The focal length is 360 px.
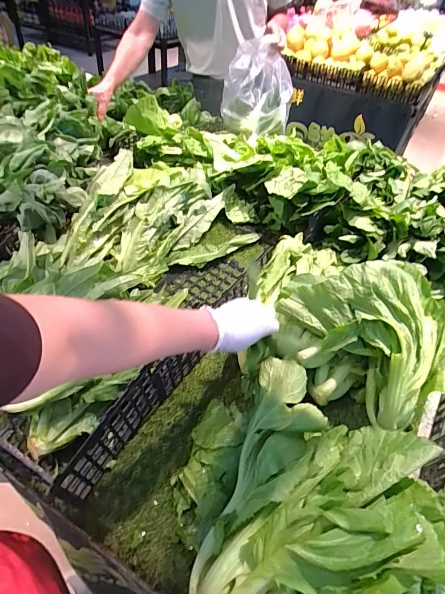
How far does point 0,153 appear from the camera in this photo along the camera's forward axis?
0.732 meters

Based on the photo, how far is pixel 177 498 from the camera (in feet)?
1.823

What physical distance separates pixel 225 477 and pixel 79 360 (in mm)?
301

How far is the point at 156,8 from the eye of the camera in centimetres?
126.1

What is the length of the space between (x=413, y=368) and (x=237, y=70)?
1.066 meters

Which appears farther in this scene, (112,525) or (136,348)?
(112,525)

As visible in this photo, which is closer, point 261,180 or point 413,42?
point 261,180

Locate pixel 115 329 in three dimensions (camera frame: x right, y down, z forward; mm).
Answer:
(-107, 33, 364)

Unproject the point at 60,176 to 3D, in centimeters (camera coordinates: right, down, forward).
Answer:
(-33.8, -25.1, 76.2)

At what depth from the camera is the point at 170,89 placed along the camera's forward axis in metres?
1.283

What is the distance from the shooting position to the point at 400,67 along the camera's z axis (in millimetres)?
1979

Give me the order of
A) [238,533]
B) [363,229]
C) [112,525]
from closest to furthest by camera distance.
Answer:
[238,533] < [112,525] < [363,229]

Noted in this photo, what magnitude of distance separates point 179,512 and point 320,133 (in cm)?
231.5

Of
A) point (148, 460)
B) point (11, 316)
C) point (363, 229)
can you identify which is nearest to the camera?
point (11, 316)

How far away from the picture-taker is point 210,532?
1.581 ft

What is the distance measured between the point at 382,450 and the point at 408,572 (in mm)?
157

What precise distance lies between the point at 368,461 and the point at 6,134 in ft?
2.921

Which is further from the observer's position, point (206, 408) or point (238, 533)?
point (206, 408)

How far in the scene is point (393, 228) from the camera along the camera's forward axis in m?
0.900

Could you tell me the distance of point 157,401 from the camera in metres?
0.648

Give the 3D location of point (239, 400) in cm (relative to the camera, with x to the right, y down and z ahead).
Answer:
(3.0, 18.6, 66.0)

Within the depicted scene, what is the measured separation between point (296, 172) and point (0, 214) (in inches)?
26.10

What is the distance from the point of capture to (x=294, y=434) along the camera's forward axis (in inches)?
21.51
